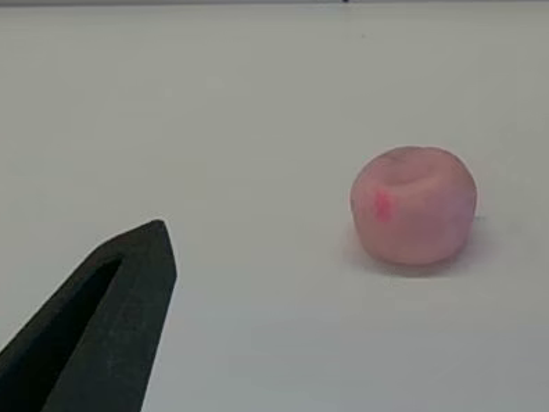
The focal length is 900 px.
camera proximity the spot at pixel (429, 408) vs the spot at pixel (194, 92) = spot at pixel (429, 408)
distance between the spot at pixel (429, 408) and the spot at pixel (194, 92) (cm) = 32
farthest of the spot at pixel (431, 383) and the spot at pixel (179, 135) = spot at pixel (179, 135)
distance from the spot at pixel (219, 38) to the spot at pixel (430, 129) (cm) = 21
